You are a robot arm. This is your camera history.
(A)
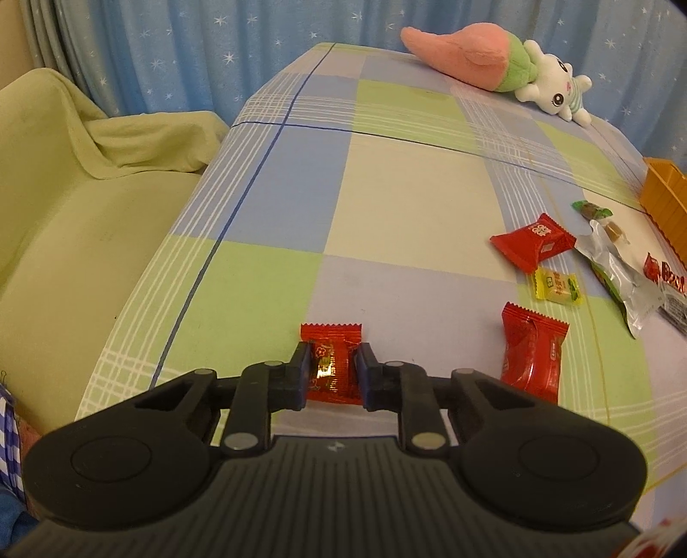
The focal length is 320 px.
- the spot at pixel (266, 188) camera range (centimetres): 25.9
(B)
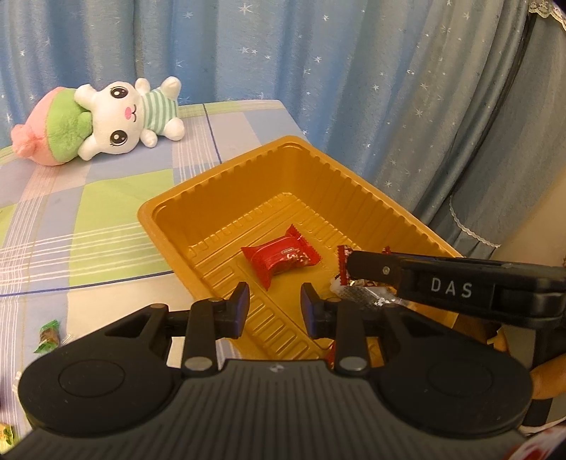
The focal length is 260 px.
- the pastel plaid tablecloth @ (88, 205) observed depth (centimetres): 29.9
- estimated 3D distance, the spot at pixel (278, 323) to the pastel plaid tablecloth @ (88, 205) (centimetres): 29.5
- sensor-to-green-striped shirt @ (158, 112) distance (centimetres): 37.7
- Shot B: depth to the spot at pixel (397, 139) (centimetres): 96.2
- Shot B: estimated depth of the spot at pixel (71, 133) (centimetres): 30.2
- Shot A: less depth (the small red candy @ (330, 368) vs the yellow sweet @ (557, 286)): small red candy
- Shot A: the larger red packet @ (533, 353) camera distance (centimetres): 14.9
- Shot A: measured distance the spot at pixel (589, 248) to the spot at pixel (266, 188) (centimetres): 29.6
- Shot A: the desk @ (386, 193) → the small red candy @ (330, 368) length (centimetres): 16.8
